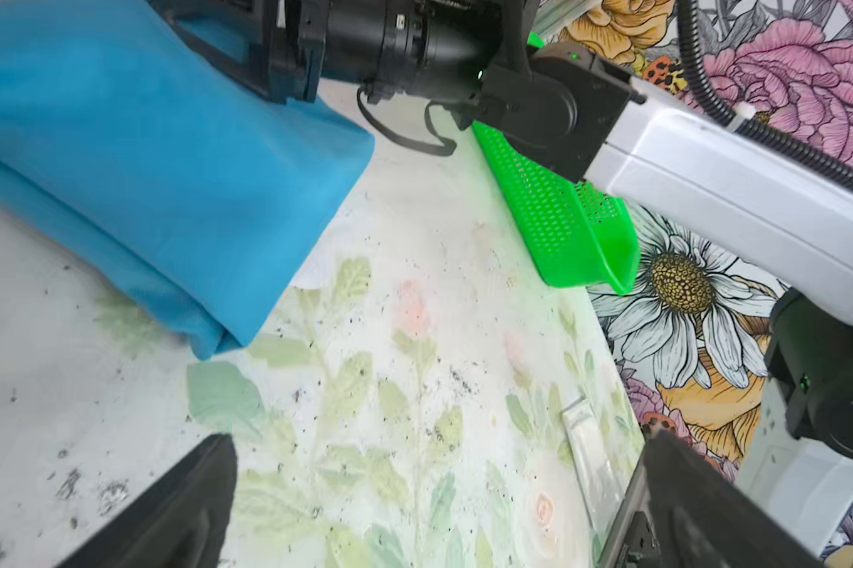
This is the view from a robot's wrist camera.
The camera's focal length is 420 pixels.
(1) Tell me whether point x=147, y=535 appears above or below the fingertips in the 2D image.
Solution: In the 2D image, point x=147, y=535 is below the fingertips.
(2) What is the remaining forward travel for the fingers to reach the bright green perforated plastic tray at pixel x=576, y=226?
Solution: Around 15.5 inches to go.
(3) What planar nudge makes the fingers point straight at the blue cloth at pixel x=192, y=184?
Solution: The offset is 5.0 inches to the left and 0.3 inches up.
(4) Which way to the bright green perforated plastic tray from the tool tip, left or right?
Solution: Right, I think.
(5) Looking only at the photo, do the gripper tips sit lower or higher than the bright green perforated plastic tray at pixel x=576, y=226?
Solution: In the photo, the gripper tips appear lower than the bright green perforated plastic tray at pixel x=576, y=226.
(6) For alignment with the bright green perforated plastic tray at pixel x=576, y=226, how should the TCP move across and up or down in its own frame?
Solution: The in-plane displacement from the gripper axis to the bright green perforated plastic tray at pixel x=576, y=226 amounts to 6.3 inches to the right and 5.9 inches down.
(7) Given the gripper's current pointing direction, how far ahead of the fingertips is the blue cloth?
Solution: 5.3 inches in the pointing direction.
